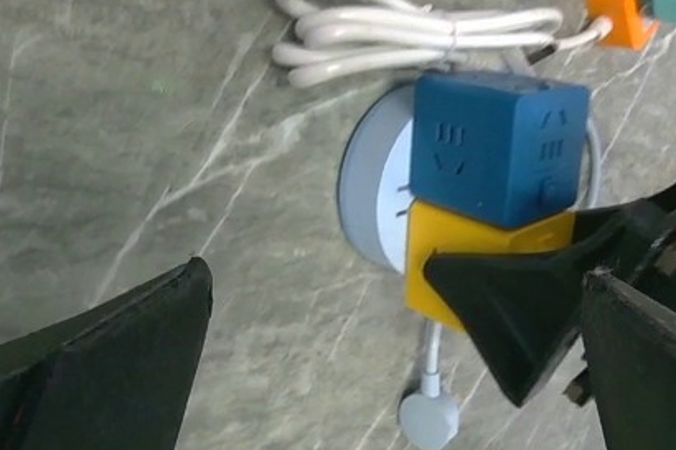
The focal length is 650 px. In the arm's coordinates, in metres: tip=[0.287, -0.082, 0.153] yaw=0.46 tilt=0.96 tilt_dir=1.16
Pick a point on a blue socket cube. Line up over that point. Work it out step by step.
Blue socket cube: at (497, 135)
Where the gripper would land: (127, 168)
Offset right in the image ≈ 0.124 m
Offset up in the image ≈ 0.005 m
Image right, in the arm's axes = (cos(yaw), sin(yaw)) = (cos(0.46), sin(0.46)) = (0.896, 0.444)
Image up, in the arm's axes = (-sin(yaw), cos(yaw)) = (-0.444, 0.896)
Move = offset right * image right + offset up * image up = 0.124 * (0.896, 0.444) + 0.005 * (-0.444, 0.896) = (0.109, 0.060) m
Goal = tip + move = (0.287, -0.082) + (0.109, 0.060) = (0.396, -0.022) m
Distance to move = sqrt(0.109^2 + 0.060^2) = 0.124 m
Lined up before the move (within 0.02 m)? 0.124 >= 0.02, so no
